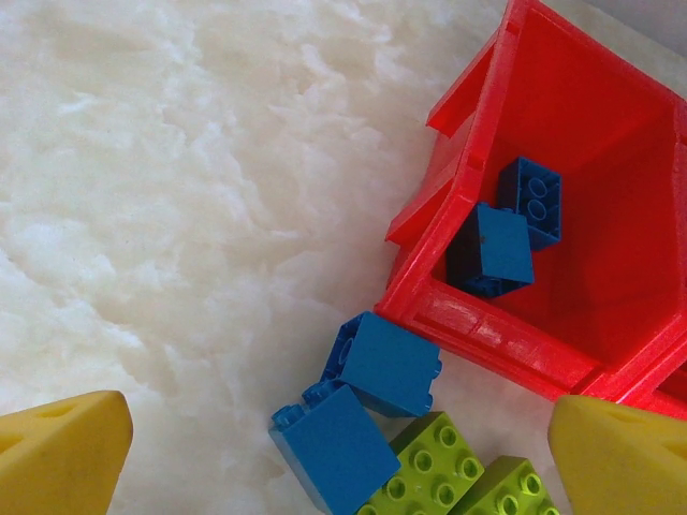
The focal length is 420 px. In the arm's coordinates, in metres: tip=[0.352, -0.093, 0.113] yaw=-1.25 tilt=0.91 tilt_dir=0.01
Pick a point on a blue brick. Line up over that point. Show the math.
Blue brick: at (528, 187)
Where the gripper would land: (254, 424)
Gap right in the picture ≈ 0.145 m
Gap up in the picture ≈ 0.132 m
Picture right, in the arm's axes = (cos(yaw), sin(yaw)) = (cos(-1.25), sin(-1.25)) = (0.315, -0.949)
Picture up, in the arm's axes = (-sin(yaw), cos(yaw)) = (0.949, 0.315)
Move = gap right × picture right + gap up × picture up = 0.145 × (0.315, -0.949) + 0.132 × (0.949, 0.315) = (0.171, -0.096) m
Goal = tip + move = (0.352, -0.093) + (0.171, -0.096) = (0.523, -0.189) m
Length of the move = √(0.171² + (-0.096)²) = 0.196 m
Already lined up (within 0.02 m)? 0.196 ≥ 0.02, so no
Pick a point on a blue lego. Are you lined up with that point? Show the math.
Blue lego: at (384, 362)
Where the gripper would land: (254, 424)
Gap right in the picture ≈ 0.046 m
Gap up in the picture ≈ 0.025 m
Picture right, in the arm's axes = (cos(yaw), sin(yaw)) = (cos(-1.25), sin(-1.25)) = (0.315, -0.949)
Picture up, in the arm's axes = (-sin(yaw), cos(yaw)) = (0.949, 0.315)
Move = gap right × picture right + gap up × picture up = 0.046 × (0.315, -0.949) + 0.025 × (0.949, 0.315) = (0.038, -0.036) m
Goal = tip + move = (0.352, -0.093) + (0.038, -0.036) = (0.390, -0.129) m
Length of the move = √(0.038² + (-0.036)²) = 0.052 m
Lined up (within 0.02 m)? 0.052 ≥ 0.02, so no
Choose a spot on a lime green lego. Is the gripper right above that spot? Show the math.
Lime green lego: at (440, 467)
Where the gripper would land: (254, 424)
Gap right in the picture ≈ 0.077 m
Gap up in the picture ≈ -0.017 m
Picture right, in the arm's axes = (cos(yaw), sin(yaw)) = (cos(-1.25), sin(-1.25)) = (0.315, -0.949)
Picture up, in the arm's axes = (-sin(yaw), cos(yaw)) = (0.949, 0.315)
Move = gap right × picture right + gap up × picture up = 0.077 × (0.315, -0.949) + (-0.017) × (0.949, 0.315) = (0.008, -0.078) m
Goal = tip + move = (0.352, -0.093) + (0.008, -0.078) = (0.360, -0.171) m
Length of the move = √(0.008² + (-0.078)²) = 0.078 m
Lined up (within 0.02 m)? 0.078 ≥ 0.02, so no
